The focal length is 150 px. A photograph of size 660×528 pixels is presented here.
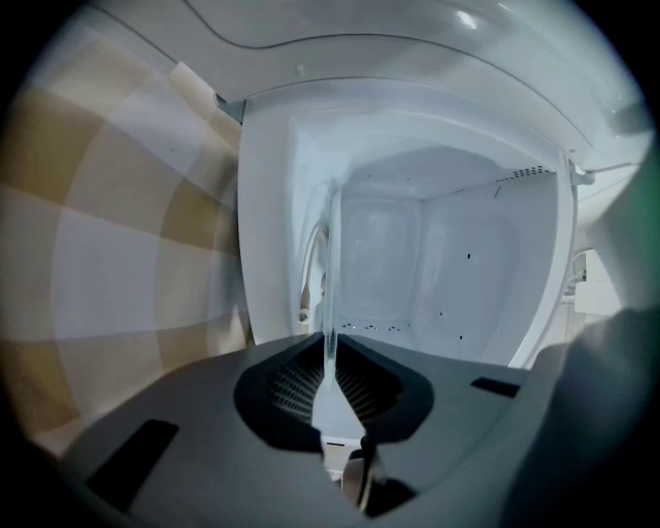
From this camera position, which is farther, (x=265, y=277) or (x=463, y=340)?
(x=463, y=340)

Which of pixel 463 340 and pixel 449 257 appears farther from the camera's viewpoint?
pixel 449 257

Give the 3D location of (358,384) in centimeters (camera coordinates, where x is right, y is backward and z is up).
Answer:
(1.7, -7.5, -7.1)

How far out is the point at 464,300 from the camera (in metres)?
0.172

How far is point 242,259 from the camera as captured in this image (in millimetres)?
78

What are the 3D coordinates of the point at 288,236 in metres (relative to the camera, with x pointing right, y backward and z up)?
(-0.020, -0.073, 0.012)

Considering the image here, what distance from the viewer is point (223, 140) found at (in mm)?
67

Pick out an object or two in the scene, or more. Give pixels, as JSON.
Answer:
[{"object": "turntable plate", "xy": [332, 268]}]

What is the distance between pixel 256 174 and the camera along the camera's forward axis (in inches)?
2.59

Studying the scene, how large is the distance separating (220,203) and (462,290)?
28.3cm

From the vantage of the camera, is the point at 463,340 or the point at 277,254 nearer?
the point at 277,254

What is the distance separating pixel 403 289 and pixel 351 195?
0.758ft

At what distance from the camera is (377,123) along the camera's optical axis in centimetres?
6.1

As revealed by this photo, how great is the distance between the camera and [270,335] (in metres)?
0.089

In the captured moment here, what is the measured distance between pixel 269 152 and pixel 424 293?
1.083 feet

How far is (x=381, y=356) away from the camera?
68mm

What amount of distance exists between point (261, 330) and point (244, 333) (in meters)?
0.030

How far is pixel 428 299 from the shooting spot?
266 mm
